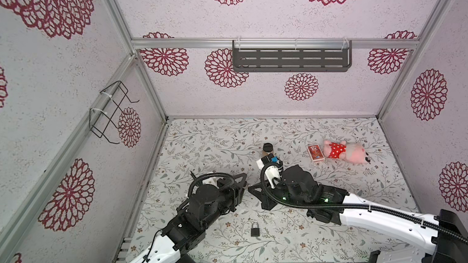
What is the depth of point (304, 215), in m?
0.893
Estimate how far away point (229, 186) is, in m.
0.647
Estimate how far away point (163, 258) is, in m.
0.500
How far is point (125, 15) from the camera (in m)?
0.872
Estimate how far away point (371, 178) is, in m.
1.002
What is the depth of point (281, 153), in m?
1.090
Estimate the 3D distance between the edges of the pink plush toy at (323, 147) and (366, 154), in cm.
18.7
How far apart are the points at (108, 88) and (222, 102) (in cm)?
51.8
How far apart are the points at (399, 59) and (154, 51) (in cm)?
108.1
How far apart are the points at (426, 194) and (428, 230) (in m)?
0.636
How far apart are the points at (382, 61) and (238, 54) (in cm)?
65.1
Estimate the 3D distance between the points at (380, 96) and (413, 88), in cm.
17.2
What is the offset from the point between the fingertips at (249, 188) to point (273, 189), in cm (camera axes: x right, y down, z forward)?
7.3, -1.6, -7.8
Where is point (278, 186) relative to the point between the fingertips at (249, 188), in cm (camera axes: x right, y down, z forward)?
8.6, -2.4, -7.6
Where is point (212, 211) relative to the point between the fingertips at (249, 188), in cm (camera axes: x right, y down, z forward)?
-8.4, 2.8, -13.7
